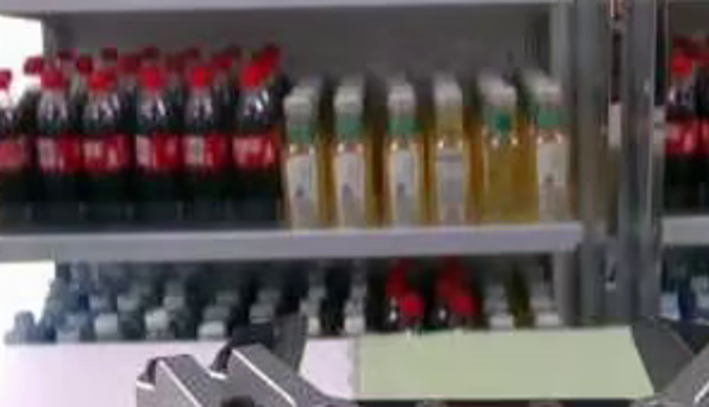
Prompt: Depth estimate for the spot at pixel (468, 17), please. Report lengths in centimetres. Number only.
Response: 111.4

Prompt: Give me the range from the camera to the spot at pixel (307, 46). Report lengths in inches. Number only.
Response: 44.4

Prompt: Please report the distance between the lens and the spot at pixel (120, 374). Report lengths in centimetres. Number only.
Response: 53.7

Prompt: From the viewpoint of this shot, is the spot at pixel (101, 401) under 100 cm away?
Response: yes

